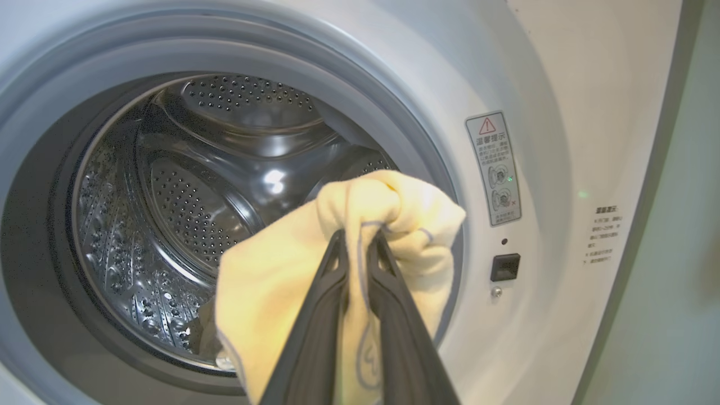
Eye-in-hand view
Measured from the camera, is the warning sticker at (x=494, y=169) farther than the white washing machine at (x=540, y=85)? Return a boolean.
true

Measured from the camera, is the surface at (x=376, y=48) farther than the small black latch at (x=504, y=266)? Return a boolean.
false

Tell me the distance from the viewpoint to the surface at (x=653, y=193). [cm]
Looks like 19.2 cm.

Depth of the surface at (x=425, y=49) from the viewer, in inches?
That's 6.0 in.

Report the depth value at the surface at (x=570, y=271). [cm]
Depth: 19.8 cm.

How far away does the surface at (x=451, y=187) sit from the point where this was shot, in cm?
Maybe 18.1 cm.

